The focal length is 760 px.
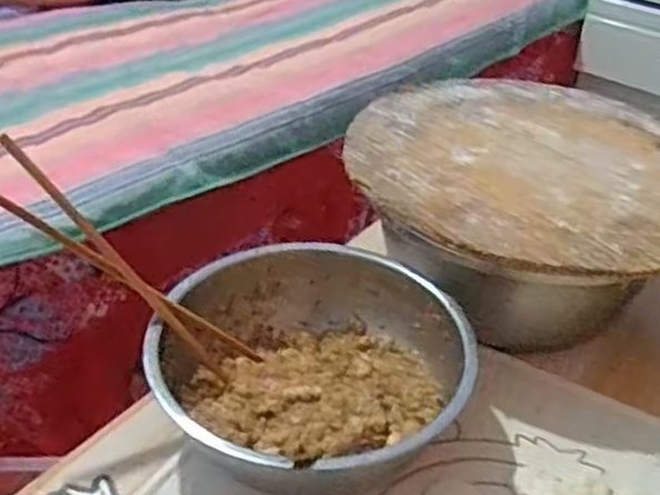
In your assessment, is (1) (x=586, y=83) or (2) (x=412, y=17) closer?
(2) (x=412, y=17)

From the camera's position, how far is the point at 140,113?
1103 millimetres

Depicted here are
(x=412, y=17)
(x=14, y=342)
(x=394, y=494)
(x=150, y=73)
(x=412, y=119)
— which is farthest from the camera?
(x=412, y=17)

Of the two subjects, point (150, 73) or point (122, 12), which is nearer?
point (150, 73)

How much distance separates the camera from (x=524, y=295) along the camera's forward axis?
647mm

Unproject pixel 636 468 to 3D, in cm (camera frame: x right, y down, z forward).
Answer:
(22.9, 16.5, 55.7)

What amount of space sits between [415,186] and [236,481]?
0.273 m

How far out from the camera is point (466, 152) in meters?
0.688

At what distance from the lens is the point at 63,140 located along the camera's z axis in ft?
3.350

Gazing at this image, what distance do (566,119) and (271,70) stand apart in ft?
1.937

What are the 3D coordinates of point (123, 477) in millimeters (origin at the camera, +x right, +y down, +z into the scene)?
(-144, 162, 542)

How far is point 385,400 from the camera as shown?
580mm

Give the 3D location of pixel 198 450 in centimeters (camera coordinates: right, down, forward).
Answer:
(-9.6, 14.9, 56.5)

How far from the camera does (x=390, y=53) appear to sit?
1391 millimetres

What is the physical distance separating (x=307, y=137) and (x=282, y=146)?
51 millimetres

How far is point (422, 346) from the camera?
62.3 cm

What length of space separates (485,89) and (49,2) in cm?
93.6

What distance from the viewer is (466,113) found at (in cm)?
76.0

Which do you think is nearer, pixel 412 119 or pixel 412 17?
pixel 412 119

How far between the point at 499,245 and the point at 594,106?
0.321 m

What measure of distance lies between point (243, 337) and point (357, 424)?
142 millimetres

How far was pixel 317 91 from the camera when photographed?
123.1 cm

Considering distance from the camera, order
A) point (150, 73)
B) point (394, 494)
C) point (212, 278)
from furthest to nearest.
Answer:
point (150, 73), point (212, 278), point (394, 494)
